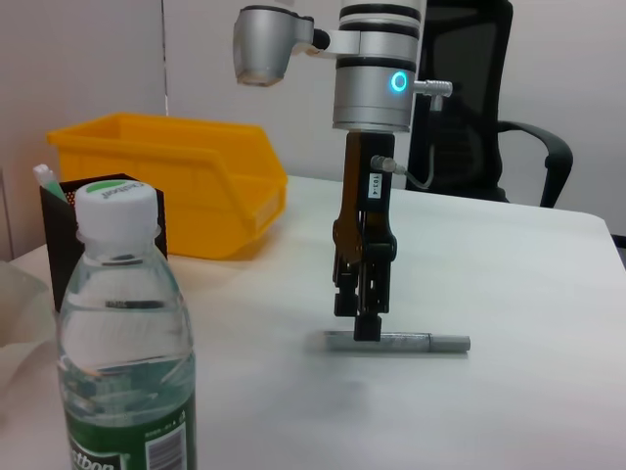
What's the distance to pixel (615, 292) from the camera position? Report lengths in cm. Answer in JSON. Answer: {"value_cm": 58.7}
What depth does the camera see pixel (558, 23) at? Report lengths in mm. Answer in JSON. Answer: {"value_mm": 2246}
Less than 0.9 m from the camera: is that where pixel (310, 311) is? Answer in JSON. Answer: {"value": true}
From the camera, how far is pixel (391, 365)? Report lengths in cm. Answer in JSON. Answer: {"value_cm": 45.1}
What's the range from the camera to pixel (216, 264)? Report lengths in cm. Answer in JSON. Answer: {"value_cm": 60.9}
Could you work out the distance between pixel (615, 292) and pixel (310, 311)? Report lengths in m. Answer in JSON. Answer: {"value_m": 0.305}
